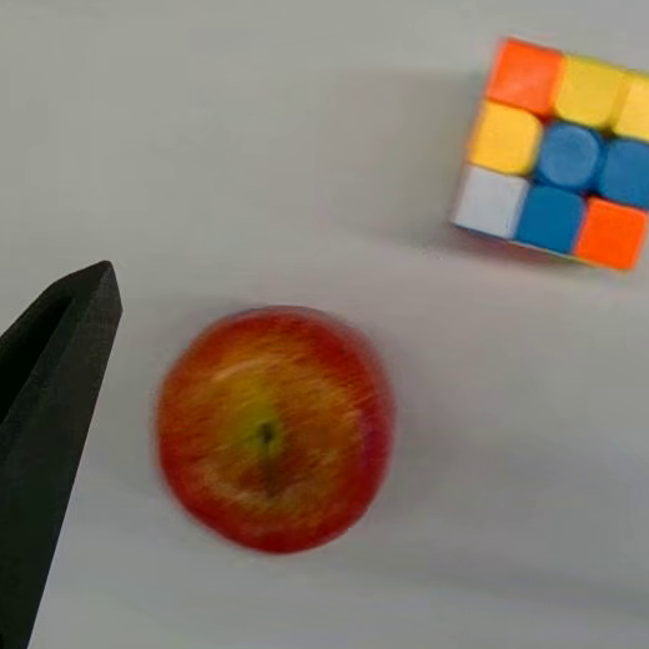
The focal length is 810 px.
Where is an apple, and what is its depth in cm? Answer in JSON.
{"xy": [273, 419], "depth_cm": 25.5}
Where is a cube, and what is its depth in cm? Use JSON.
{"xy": [578, 120], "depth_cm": 24.7}
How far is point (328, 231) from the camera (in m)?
0.33
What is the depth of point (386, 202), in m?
0.33
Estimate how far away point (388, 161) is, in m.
0.33
